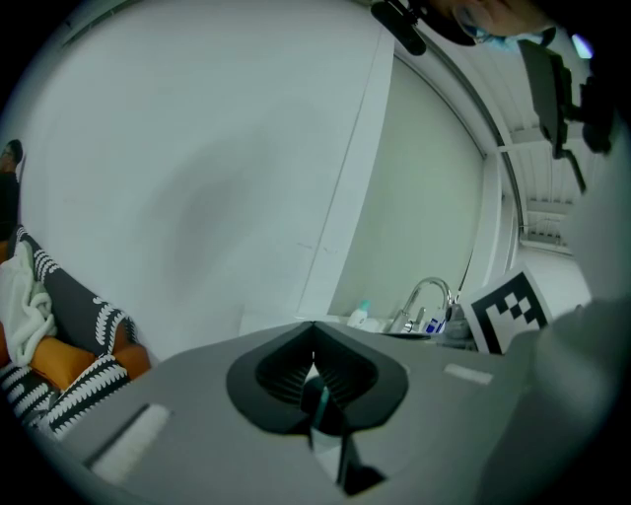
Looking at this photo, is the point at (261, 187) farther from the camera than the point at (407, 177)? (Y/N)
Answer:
N
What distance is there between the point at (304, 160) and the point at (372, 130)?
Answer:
266 mm
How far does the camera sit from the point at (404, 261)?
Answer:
733 mm
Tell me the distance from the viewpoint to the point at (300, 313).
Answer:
416 mm
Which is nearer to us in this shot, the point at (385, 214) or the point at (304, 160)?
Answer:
The point at (304, 160)
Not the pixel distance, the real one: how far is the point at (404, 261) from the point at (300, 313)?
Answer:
626 mm
